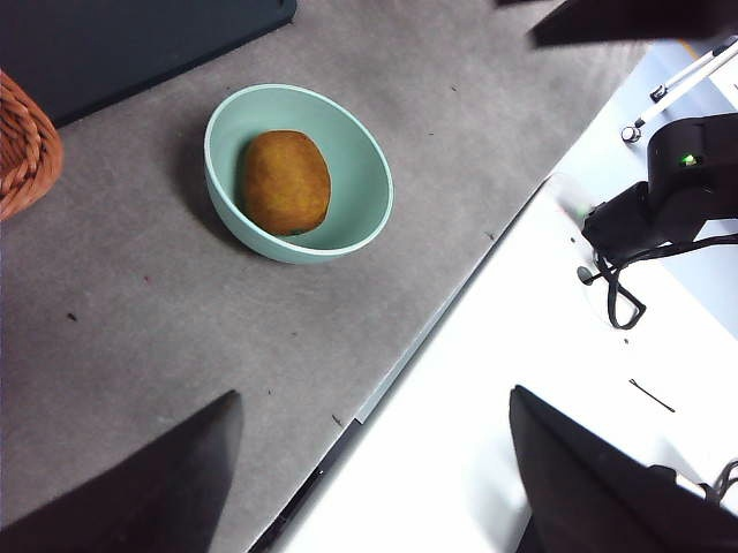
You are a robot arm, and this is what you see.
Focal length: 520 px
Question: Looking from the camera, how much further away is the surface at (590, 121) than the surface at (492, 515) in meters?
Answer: 0.270 m.

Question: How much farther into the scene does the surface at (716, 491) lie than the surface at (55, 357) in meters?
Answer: 0.199 m.

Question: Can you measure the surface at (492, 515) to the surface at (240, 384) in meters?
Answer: 0.188 m.

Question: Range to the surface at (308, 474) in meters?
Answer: 0.301 m.

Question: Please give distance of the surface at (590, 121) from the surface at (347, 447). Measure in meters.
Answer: 0.493 m.

